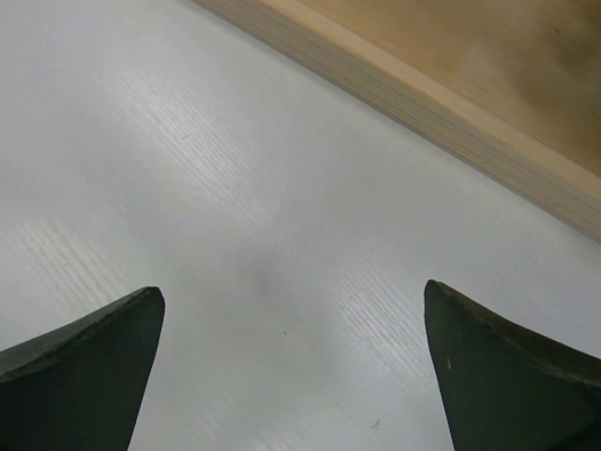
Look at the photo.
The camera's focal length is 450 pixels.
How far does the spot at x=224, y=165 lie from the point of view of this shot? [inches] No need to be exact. 14 in
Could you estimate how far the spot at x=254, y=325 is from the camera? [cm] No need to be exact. 33 cm
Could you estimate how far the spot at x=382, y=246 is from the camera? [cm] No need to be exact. 34 cm
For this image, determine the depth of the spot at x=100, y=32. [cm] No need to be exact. 36 cm
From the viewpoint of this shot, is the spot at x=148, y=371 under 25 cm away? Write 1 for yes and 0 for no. 1
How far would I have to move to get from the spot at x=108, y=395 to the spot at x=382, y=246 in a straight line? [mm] 253 mm
